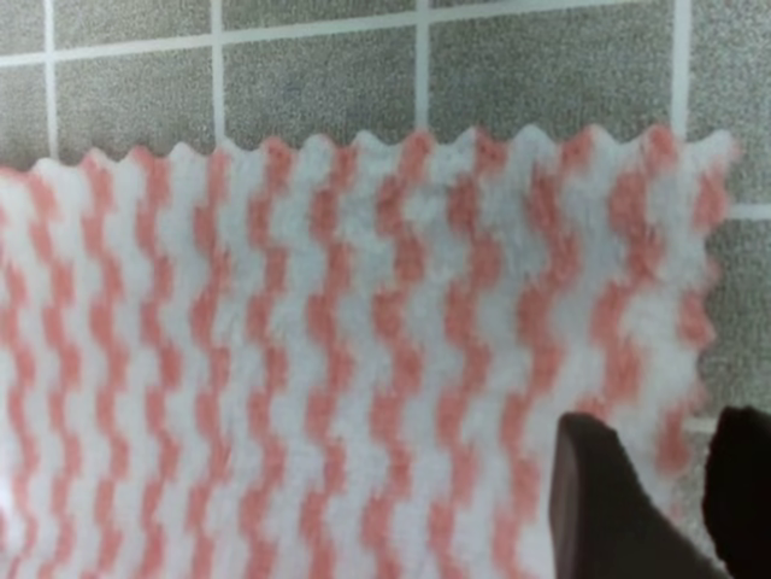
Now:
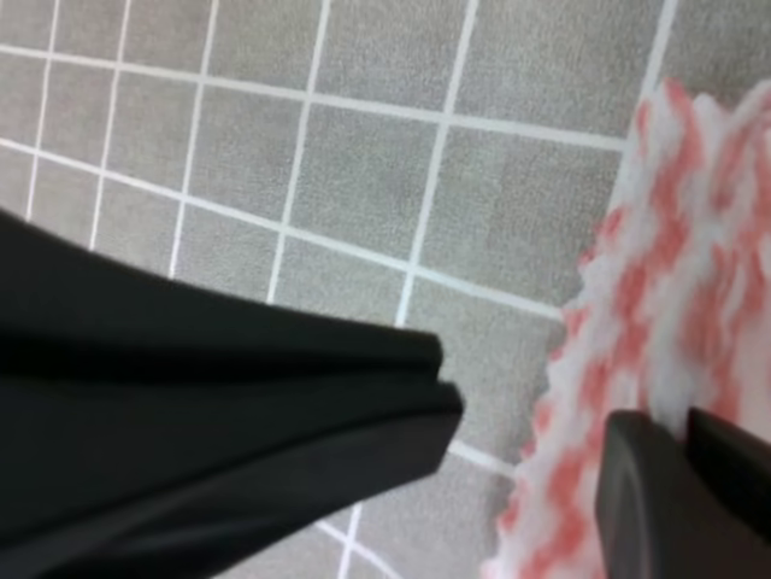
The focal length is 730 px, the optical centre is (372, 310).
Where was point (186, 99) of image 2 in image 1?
out of view
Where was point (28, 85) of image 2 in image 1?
out of view
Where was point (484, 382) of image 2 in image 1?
out of view
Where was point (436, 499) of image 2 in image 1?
out of view
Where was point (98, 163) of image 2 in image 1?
out of view
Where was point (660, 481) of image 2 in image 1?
on the gripper
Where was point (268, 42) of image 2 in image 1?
out of view
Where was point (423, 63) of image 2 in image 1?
out of view
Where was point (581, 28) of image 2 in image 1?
out of view
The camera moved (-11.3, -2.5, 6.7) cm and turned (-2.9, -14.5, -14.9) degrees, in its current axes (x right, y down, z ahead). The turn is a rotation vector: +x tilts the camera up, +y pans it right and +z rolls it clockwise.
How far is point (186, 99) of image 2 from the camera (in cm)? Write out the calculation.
Same point in image 1: out of view, so can't triangulate
Estimated depth ≈ 24.1 cm
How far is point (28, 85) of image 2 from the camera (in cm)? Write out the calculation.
Same point in image 1: out of view, so can't triangulate
Estimated depth ≈ 29.7 cm
